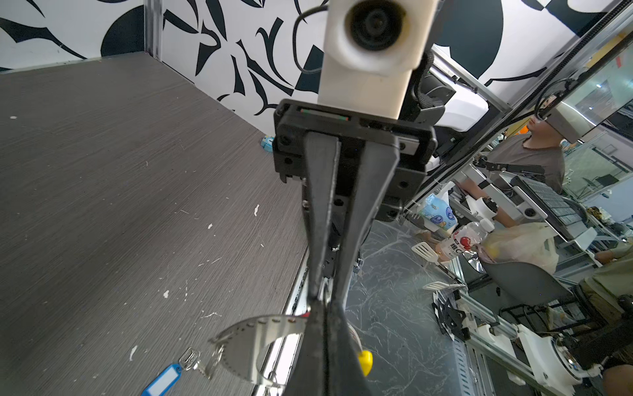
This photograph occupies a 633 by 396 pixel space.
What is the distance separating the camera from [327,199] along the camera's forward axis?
10.6cm

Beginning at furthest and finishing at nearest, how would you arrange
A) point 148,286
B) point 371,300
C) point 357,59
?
point 371,300, point 148,286, point 357,59

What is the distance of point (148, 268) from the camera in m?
0.37

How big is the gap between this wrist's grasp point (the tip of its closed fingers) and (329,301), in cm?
1.0

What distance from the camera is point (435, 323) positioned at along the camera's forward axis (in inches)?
23.68

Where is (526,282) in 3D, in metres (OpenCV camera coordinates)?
(1.016, 0.442, 1.114)

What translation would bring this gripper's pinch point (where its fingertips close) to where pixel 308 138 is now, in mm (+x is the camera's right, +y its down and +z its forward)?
(-8, -76, 25)

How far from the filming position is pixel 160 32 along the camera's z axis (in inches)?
27.99

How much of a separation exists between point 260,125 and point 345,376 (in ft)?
2.75

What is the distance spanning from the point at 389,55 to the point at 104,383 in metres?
0.45

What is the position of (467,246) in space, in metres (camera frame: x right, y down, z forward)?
(0.470, 0.175, 0.732)

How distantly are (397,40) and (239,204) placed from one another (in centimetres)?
51.4

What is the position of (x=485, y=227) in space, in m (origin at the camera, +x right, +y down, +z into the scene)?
(0.514, 0.115, 0.711)

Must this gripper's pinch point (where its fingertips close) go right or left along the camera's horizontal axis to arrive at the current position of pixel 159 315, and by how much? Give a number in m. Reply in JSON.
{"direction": "left", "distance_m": 0.253}

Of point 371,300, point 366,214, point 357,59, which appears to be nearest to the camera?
point 357,59

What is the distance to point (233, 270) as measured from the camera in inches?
16.99

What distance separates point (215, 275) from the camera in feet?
1.35

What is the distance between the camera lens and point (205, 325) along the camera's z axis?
0.36 m

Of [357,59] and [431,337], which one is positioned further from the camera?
[431,337]

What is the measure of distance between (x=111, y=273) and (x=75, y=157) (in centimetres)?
23.5

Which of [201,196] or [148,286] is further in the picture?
[201,196]

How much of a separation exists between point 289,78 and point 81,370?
0.71 metres

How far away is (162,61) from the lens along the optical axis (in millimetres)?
764

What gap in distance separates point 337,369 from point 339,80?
0.378 feet

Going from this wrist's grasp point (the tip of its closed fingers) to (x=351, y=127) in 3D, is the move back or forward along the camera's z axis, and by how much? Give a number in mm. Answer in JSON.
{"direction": "forward", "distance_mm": 31}

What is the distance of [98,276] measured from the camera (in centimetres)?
33.1

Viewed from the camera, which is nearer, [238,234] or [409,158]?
[409,158]
